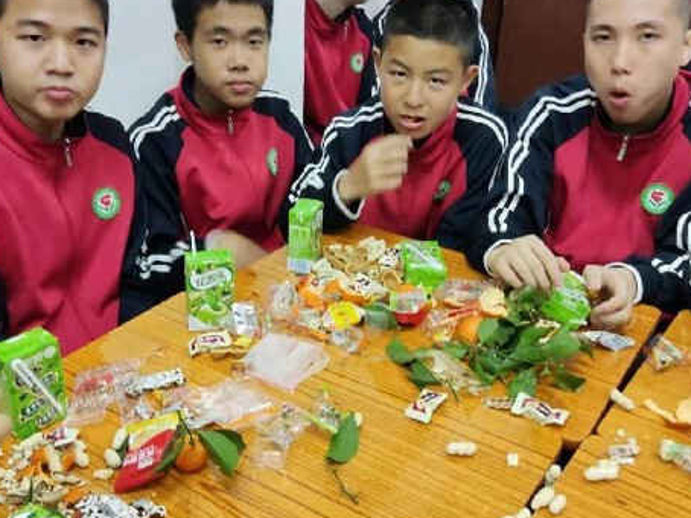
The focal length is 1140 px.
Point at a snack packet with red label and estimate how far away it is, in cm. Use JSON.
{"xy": [149, 451], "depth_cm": 117.4}
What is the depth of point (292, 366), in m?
1.36
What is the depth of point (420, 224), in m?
2.01
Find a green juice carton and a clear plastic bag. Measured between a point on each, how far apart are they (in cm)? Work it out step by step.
Green juice carton: pixel (29, 380), depth ≈ 121.4 cm
Clear plastic bag: pixel (285, 360), depth ≈ 136.9 cm
Offset across the image ≈ 26.6 cm
Depth offset = 136.9 - 121.4 = 15.5 cm
Total distance = √(offset across the image² + depth offset²) = √(26.6² + 15.5²) = 30.8 cm
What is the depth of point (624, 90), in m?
1.74
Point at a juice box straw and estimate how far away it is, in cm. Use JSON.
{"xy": [34, 381], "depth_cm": 121.9}
